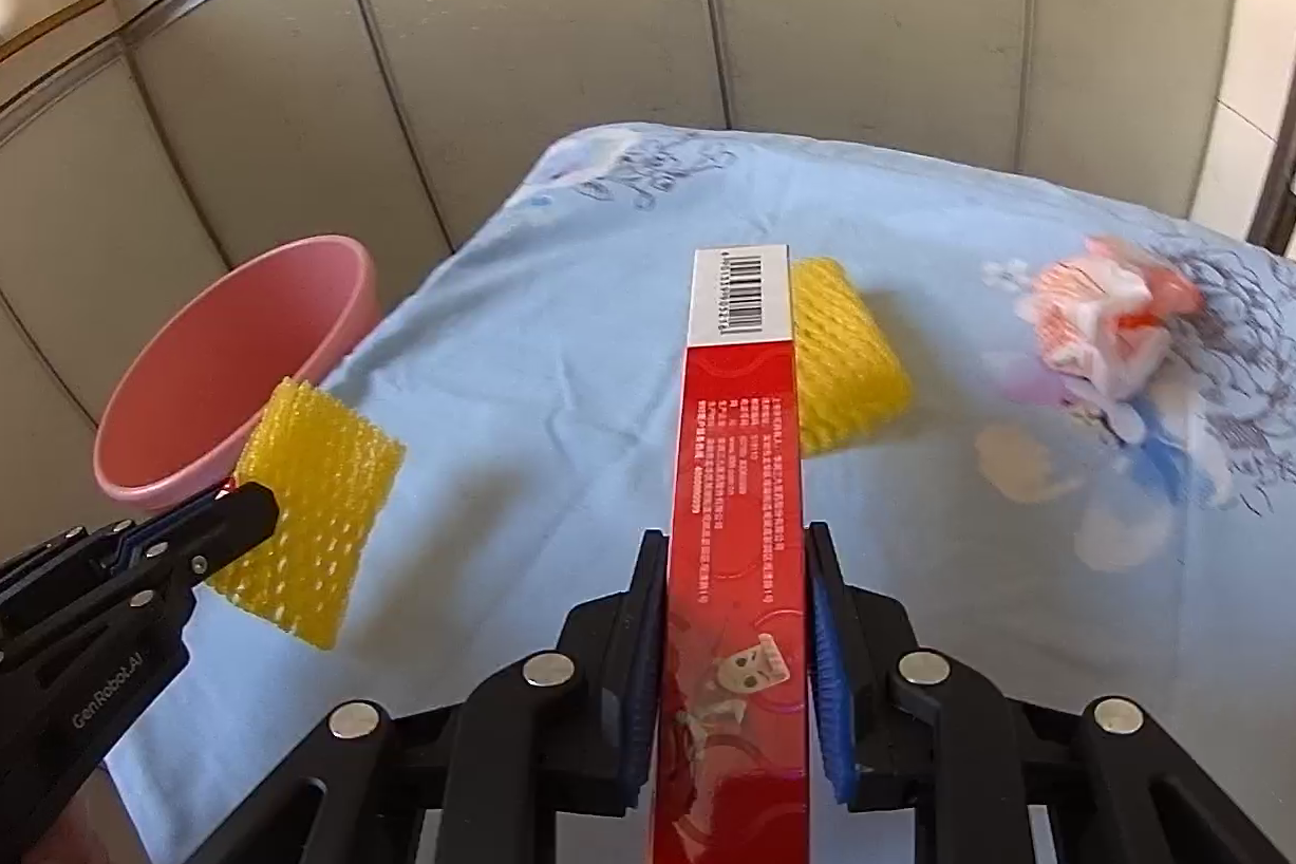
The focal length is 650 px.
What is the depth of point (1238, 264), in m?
0.235
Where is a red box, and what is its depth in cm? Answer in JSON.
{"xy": [728, 824], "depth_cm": 7.8}
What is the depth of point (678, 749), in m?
0.086
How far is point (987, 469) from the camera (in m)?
0.207
